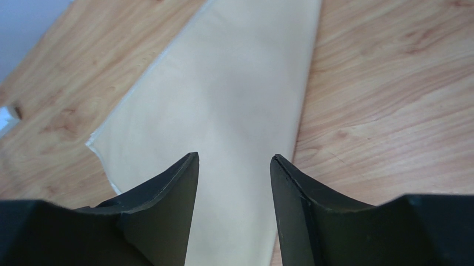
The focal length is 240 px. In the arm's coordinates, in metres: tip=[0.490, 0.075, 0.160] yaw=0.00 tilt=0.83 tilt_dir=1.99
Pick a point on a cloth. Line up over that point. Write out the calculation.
Cloth: at (222, 94)
Spot straight below the gripper: (283, 131)
Offset right in the picture ~ -0.074 m
Offset up in the picture ~ 0.041 m
Picture right, in the arm's axes = (cos(yaw), sin(yaw)) = (cos(0.00), sin(0.00)) = (1.000, 0.000)
Picture up, in the arm's axes = (-sin(yaw), cos(yaw)) = (0.000, 1.000)
Move = offset right * picture right + offset up * picture up = -0.074 * (1.000, 0.000) + 0.041 * (0.000, 1.000) = (-0.074, 0.041) m
New position = tip + move = (0.490, 0.075) + (-0.074, 0.041) = (0.416, 0.116) m
Length of the move = sqrt((-0.074)**2 + 0.041**2) = 0.085 m
Lined up before the move (within 0.02 m)? 0.085 >= 0.02, so no
